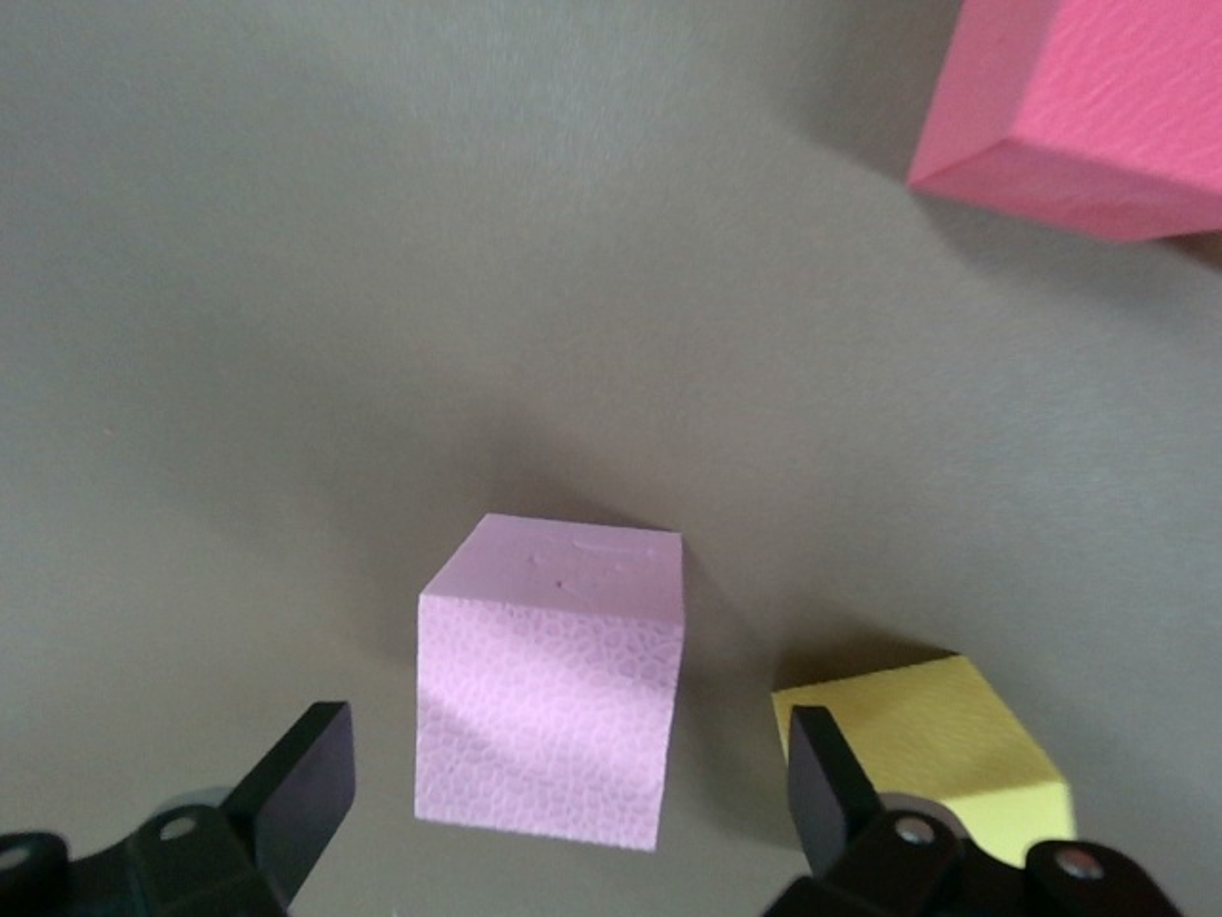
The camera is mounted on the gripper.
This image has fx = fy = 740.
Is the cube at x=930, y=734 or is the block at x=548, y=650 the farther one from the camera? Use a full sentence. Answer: Of the cube at x=930, y=734 and the block at x=548, y=650, the more distant from the viewpoint is the cube.
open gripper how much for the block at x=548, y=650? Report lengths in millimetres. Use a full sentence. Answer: The breadth of the block at x=548, y=650 is about 58 mm.
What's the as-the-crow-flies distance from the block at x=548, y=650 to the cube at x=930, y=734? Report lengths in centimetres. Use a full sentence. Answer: Between the block at x=548, y=650 and the cube at x=930, y=734, the distance is 10.7 cm.
